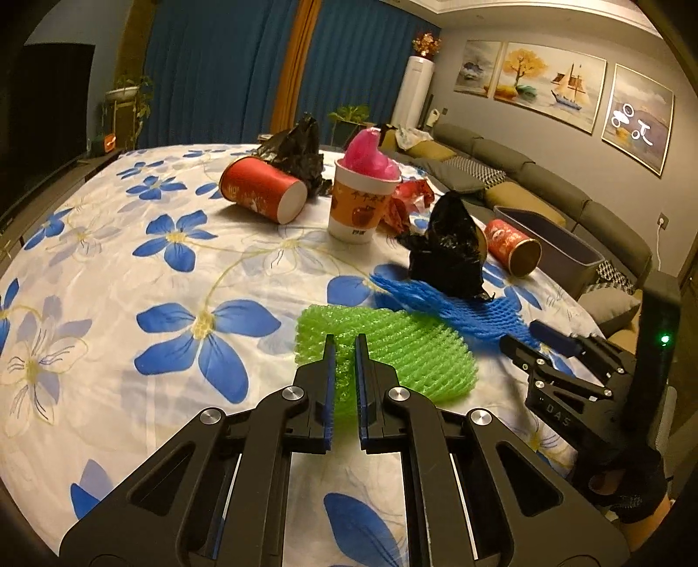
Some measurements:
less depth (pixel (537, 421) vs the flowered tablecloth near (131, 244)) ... Pixel (537, 421).
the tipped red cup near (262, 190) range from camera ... 0.26 m.
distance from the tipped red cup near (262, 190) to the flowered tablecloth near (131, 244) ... 0.15 m.
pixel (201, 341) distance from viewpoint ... 0.15 m.
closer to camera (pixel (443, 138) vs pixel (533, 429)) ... Pixel (533, 429).
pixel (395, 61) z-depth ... 2.62 m.
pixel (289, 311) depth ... 0.19 m.
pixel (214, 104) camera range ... 2.35 m.
